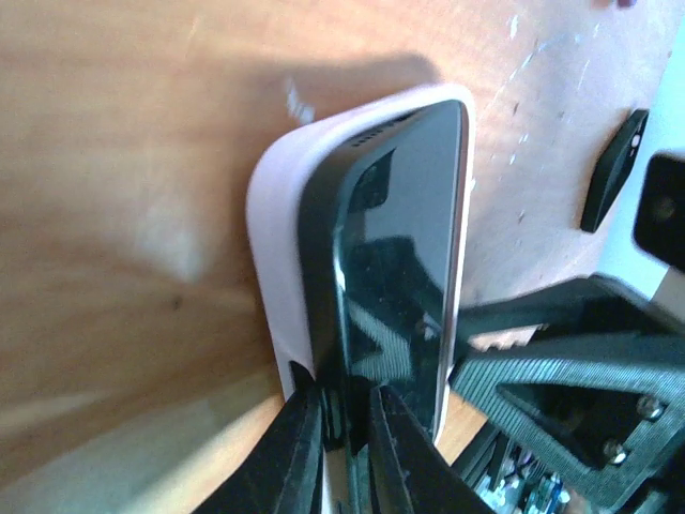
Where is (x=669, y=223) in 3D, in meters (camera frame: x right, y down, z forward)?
(0.124, -0.013, 0.155)

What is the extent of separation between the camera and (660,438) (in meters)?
0.14

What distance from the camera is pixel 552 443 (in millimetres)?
147

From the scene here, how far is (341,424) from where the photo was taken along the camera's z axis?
0.290 ft

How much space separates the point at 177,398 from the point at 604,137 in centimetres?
39.1

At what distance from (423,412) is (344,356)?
0.07m

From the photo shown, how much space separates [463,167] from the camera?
0.12 meters

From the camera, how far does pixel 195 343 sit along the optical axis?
7.8cm

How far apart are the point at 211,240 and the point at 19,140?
0.03 metres

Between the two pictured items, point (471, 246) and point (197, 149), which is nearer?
point (197, 149)

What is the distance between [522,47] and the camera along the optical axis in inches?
6.14

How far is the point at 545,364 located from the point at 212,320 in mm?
111

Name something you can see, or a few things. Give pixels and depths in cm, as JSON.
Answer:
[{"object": "pale pink case", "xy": [280, 236], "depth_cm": 7.4}]

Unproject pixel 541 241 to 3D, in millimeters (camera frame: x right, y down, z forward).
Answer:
(135, -11, 279)

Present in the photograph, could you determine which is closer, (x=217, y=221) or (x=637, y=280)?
(x=217, y=221)

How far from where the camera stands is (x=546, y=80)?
0.19 metres

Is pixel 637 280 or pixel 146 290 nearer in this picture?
pixel 146 290

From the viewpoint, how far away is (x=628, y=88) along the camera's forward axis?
0.37m
